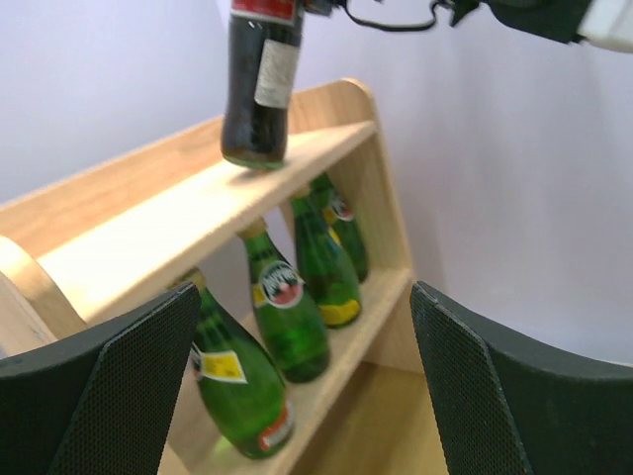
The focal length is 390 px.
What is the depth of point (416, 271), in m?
0.718
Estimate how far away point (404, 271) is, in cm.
54.7
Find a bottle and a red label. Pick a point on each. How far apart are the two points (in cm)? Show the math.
Bottle: at (291, 326), depth: about 38.1 cm
Red label: at (275, 432), depth: about 33.4 cm
Gap across the image: about 8.3 cm
Depth gap = 38.1 - 33.4 = 4.7 cm
Straight-line distance = sqrt(gap across the image^2 + depth gap^2) = sqrt(8.3^2 + 4.7^2) = 9.5 cm
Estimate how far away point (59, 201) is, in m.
0.361
